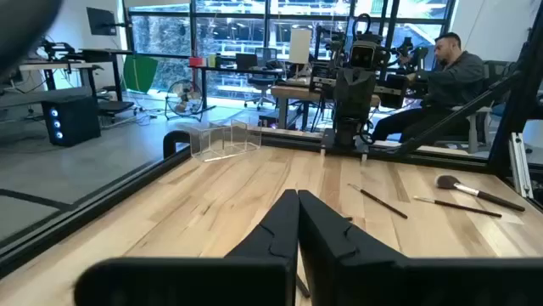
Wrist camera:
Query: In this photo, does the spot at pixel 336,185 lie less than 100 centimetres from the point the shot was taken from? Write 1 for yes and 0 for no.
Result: 1
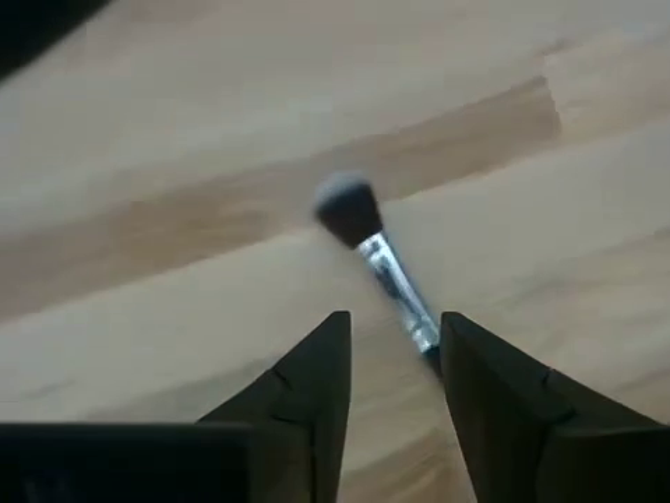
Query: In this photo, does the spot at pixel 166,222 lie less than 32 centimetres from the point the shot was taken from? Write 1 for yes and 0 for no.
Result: 1
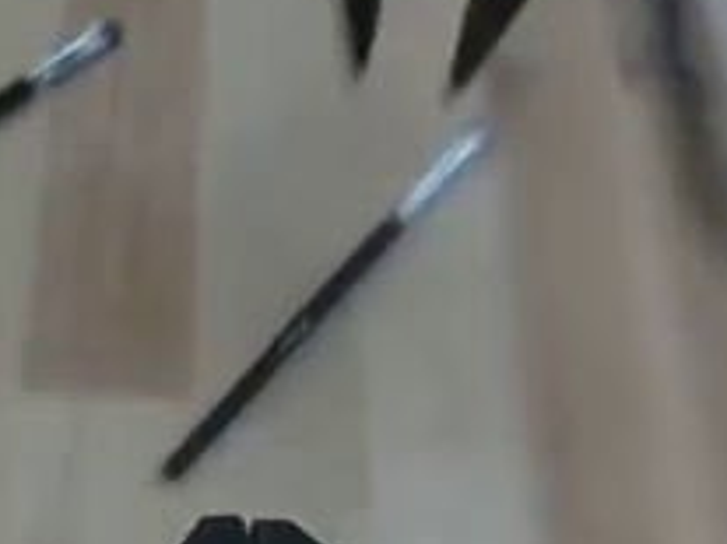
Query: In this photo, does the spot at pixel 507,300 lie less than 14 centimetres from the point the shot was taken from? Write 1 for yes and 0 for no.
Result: 0
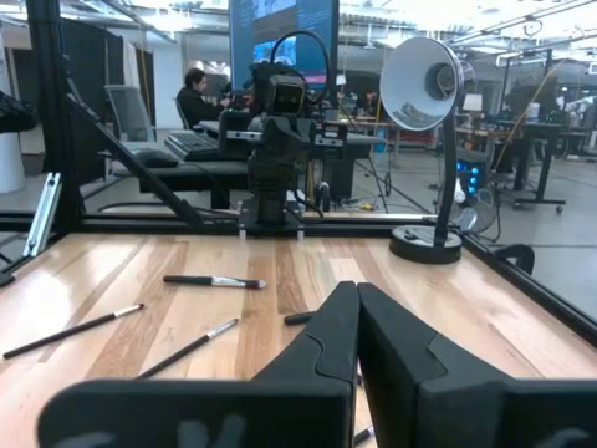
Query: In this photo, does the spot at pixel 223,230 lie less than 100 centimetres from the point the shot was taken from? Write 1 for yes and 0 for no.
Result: 1
